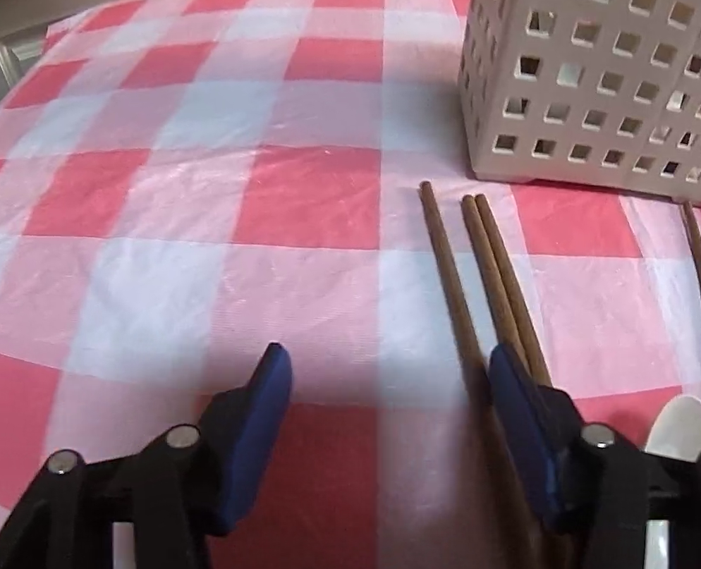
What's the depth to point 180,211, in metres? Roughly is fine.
around 0.17 metres
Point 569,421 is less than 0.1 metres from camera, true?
yes
